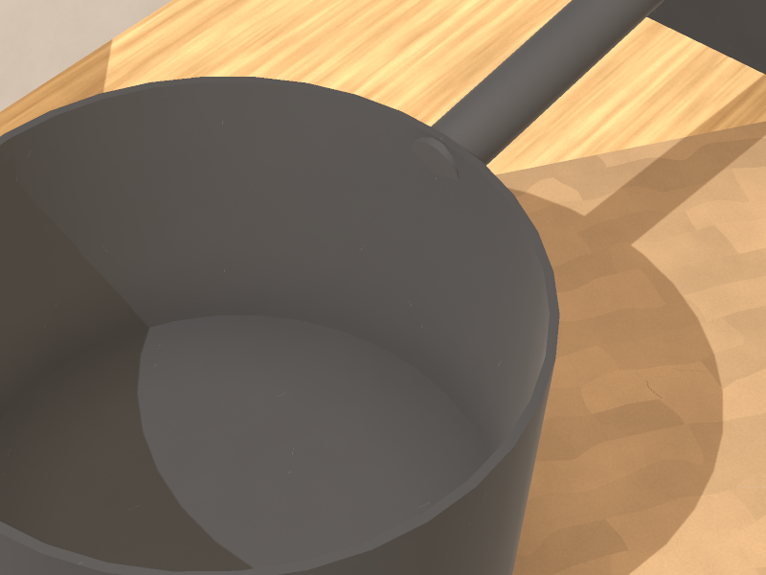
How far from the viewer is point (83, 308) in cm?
60.9

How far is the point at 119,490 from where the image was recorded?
58.0cm

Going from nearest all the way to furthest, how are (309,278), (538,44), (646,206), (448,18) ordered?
1. (538,44)
2. (309,278)
3. (646,206)
4. (448,18)

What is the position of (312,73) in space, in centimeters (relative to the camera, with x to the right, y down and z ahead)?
(-3.1, -9.5, 74.6)

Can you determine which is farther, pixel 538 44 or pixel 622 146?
pixel 622 146

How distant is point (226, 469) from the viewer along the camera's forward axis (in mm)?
588

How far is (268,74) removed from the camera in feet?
2.442

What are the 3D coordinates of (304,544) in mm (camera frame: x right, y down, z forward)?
(-27, 87, 567)

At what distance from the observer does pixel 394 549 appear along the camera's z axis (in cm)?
44.0

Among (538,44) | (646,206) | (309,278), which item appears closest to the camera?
(538,44)

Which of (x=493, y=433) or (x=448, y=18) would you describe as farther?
(x=448, y=18)

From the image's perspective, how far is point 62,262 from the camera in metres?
0.587

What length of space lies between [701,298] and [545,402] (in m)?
0.189

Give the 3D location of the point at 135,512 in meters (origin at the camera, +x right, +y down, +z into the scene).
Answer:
(-0.084, 0.077, 0.574)

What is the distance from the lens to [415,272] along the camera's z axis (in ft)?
1.940

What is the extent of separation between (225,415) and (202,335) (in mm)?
40

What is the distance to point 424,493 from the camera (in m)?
0.584

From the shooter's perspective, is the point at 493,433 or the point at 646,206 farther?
the point at 646,206

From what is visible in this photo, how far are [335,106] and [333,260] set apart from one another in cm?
7.1

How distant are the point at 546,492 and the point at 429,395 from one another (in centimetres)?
5.7

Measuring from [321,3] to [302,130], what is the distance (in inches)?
8.78

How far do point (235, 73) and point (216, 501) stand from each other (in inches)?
9.29

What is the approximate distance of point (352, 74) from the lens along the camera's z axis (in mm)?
746
